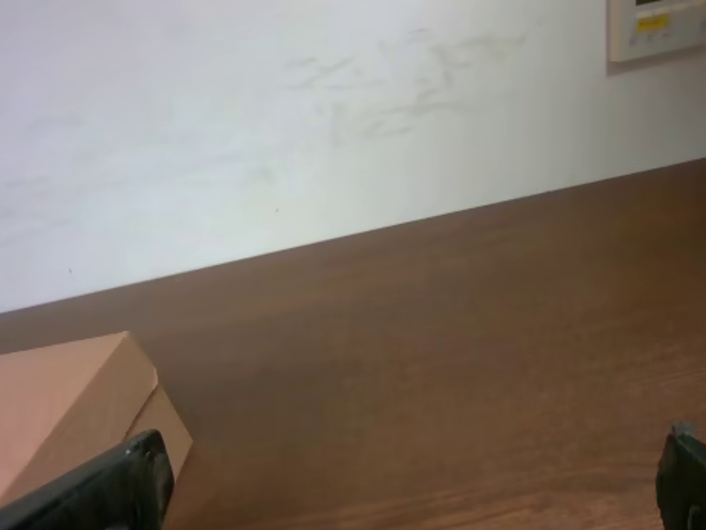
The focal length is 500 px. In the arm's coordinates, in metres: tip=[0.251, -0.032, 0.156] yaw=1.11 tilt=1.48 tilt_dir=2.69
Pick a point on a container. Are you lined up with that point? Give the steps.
Container: at (37, 422)
Where the gripper would land if it went straight down: below the image
Error right in the image ≈ -0.197 m
Error up in the image ≈ 0.105 m
Image right, in the arm's axes = (cos(yaw), sin(yaw)) = (cos(1.11), sin(1.11)) = (0.445, 0.896)
Image up, in the arm's axes = (-sin(yaw), cos(yaw)) = (-0.896, 0.445)
Move = error right × image right + error up × image up = -0.197 × (0.445, 0.896) + 0.105 × (-0.896, 0.445) = (-0.182, -0.130) m
Goal = tip + move = (0.251, -0.032) + (-0.182, -0.130) = (0.069, -0.162) m
Distance to move = √((-0.182)² + (-0.130)²) = 0.224 m
Lined up (within 0.02 m)? 0.224 ≥ 0.02, so no
